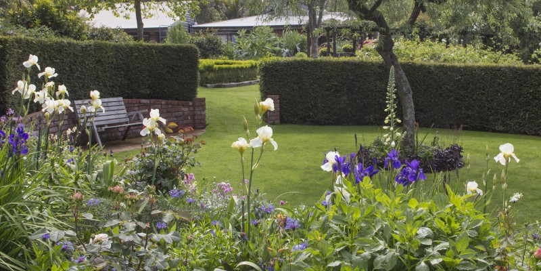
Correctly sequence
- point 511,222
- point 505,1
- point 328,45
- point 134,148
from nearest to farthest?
point 511,222, point 505,1, point 134,148, point 328,45

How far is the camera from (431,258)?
8.28 feet

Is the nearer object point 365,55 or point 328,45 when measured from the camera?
point 365,55

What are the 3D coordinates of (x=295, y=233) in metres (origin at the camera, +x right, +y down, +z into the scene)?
(0.15, 0.56, 3.13)

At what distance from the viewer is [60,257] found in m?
2.87

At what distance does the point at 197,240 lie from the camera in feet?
9.85

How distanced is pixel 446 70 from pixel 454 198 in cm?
1060

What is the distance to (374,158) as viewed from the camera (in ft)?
12.7

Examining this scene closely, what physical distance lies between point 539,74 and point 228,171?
25.1 feet

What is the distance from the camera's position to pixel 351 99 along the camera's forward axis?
43.3 feet

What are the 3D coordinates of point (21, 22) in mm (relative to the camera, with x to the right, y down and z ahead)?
(-8334, -3788, 18156)

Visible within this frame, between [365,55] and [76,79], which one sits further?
[365,55]

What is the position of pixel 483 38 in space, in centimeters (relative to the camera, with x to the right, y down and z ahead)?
(968, -437, 2464)

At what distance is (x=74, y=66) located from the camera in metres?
10.5

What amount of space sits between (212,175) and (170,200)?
13.2ft

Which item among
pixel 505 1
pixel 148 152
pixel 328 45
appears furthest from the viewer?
pixel 328 45

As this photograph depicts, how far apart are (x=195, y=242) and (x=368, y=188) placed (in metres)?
1.00

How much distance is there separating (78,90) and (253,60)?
14.1 meters

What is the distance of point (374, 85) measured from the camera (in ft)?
42.7

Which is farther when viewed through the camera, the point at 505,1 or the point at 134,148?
the point at 134,148

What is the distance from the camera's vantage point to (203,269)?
2.74m

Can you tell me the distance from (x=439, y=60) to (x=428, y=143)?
4.51 meters

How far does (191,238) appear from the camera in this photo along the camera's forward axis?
8.42 ft
